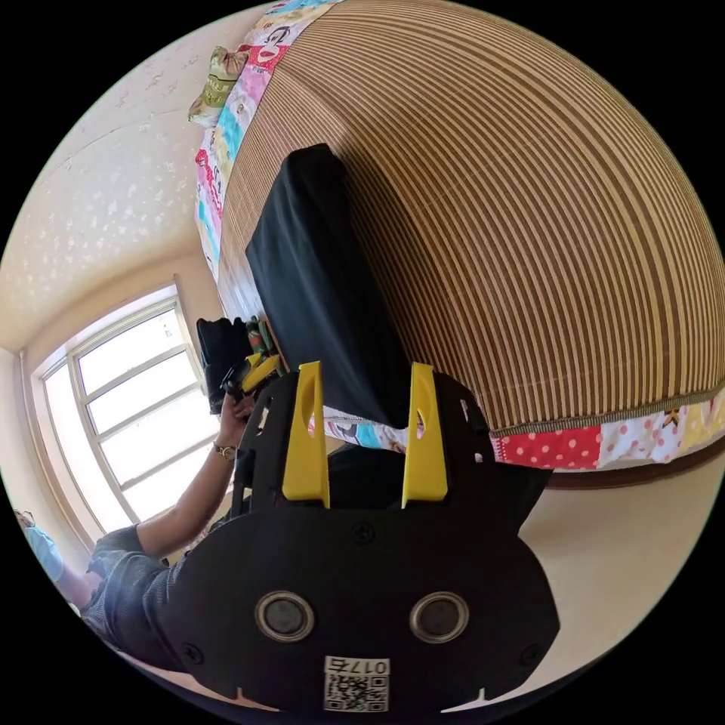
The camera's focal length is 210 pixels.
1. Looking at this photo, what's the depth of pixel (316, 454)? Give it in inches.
2.8 in.
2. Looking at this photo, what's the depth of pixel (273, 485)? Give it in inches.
2.4 in.
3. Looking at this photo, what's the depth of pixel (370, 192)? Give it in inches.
7.0 in.
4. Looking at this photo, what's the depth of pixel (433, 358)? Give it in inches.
8.6 in.
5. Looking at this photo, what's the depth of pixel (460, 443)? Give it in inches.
2.9 in.
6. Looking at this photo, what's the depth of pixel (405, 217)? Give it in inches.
6.7 in.
